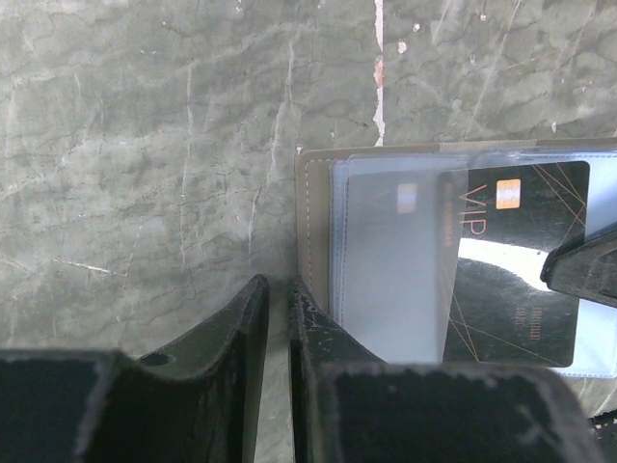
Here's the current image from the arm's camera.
What's the depth to the black credit card at 513,280? (in cm) 16.6 cm.
Please identify which of the card holder at 316,222 and the point at 3,28 is nearest the camera. The point at 3,28.
Please compute the straight-line distance between the black credit card at 513,280 and the card holder at 316,222. (in cm) 8.2 cm.
If I'm looking through this camera, how far away is the point at 213,318? (in cm) 10.0 cm.
Could you estimate how far the point at 266,443 is from the camera? (in cm) 17.0 cm.
Find the depth of the point at 452,168. (in cm) 15.6 cm.
How far back from the lens is the point at 581,37? (in cm) 17.5 cm.
